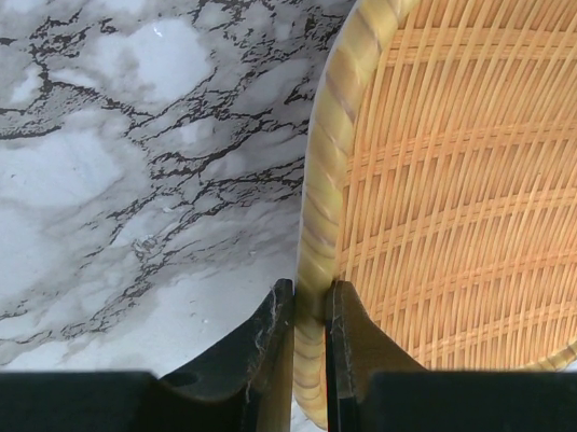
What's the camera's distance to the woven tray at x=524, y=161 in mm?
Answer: 175
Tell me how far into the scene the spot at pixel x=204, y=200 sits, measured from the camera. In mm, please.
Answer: 160
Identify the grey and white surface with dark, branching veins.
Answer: It is a marble or marble-patterned surface, such as a countertop or tabletop.
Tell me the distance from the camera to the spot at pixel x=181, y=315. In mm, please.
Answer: 183
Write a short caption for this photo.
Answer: Gripper at a woven basket's rim
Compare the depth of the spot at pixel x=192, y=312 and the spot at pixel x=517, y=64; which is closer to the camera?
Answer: spot at pixel x=517, y=64
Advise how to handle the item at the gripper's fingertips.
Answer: Grip it firmly but gently by its thick wrapped rim, so the thin woven strips aren't bent or snapped.
